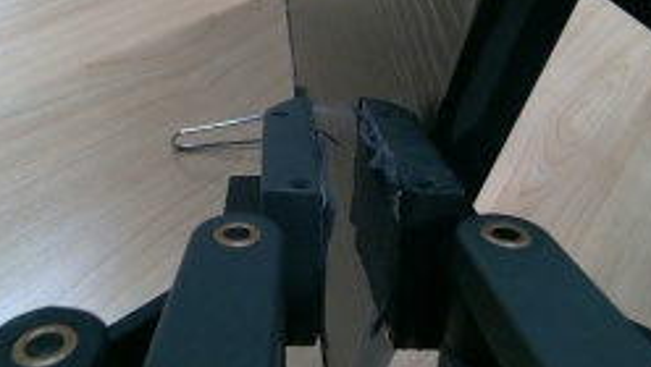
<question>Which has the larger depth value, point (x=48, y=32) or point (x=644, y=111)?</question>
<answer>point (x=644, y=111)</answer>
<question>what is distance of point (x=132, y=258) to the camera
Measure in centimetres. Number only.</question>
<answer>25.9</answer>
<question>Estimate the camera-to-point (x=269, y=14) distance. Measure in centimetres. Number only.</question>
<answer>39.2</answer>
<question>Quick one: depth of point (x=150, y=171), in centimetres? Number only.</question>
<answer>28.7</answer>
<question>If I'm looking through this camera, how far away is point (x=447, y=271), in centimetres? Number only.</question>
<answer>8.3</answer>
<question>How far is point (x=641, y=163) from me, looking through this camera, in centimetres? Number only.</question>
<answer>46.1</answer>
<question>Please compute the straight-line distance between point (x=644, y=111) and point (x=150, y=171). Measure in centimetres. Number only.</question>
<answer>42.6</answer>
